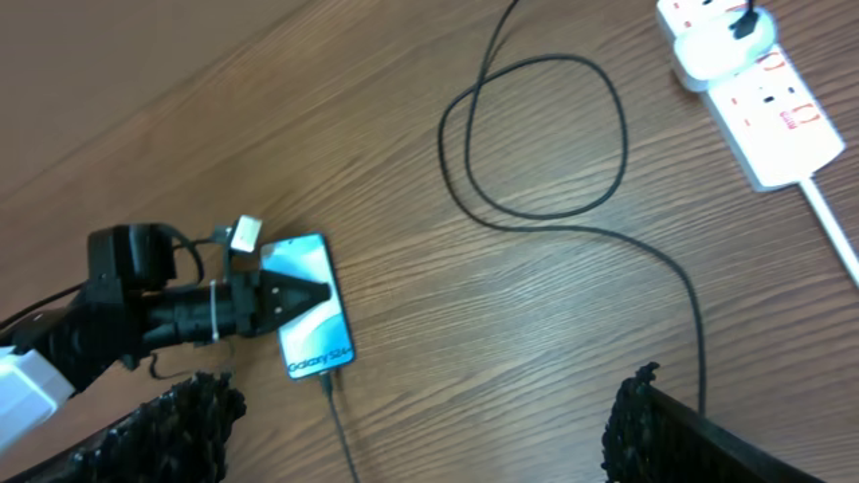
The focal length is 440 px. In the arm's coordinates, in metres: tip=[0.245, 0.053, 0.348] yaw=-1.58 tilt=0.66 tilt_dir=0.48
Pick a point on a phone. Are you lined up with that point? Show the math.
Phone: pixel (317, 349)
Going straight down, the gripper lands at: (553, 323)
Gap right in the picture ≈ -0.261 m
Gap up in the picture ≈ -0.033 m
Picture right, in the arm's axes = (cos(yaw), sin(yaw)) = (cos(-1.58), sin(-1.58)) = (-0.009, -1.000)
Picture up, in the arm's axes = (-sin(yaw), cos(yaw)) = (1.000, -0.009)
Move = gap right × picture right + gap up × picture up = -0.261 × (-0.009, -1.000) + (-0.033) × (1.000, -0.009) = (-0.031, 0.261) m
Target = tip + move = (0.245, 0.053) + (-0.031, 0.261) = (0.214, 0.314) m
Distance to move = √((-0.031)² + 0.261²) = 0.263 m
Lined up (within 0.02 m)? 0.263 ≥ 0.02, so no
